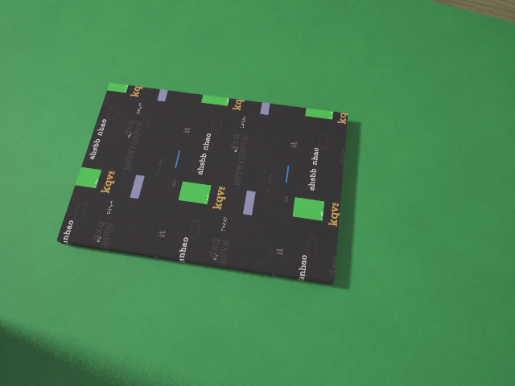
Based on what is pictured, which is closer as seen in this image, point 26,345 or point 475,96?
point 26,345

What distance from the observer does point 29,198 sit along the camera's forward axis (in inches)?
11.71

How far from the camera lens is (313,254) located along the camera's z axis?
27.3 cm

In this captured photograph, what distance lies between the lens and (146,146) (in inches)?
11.89

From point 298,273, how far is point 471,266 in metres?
0.126

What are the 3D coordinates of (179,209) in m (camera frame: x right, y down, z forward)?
(-0.057, 0.012, 0.284)

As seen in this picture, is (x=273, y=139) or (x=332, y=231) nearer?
(x=332, y=231)

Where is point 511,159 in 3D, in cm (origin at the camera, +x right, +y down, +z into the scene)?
(20.0, -2.6, 30.7)

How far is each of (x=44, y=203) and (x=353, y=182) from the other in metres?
0.237

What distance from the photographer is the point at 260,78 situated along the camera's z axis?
335 millimetres

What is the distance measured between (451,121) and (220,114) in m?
0.188

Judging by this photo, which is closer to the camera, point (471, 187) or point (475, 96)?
point (471, 187)

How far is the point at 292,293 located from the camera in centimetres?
27.3

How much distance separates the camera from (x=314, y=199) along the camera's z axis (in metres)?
0.287

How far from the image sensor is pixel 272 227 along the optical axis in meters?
0.279

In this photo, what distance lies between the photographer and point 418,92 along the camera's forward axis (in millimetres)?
329

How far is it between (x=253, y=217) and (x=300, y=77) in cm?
13.4
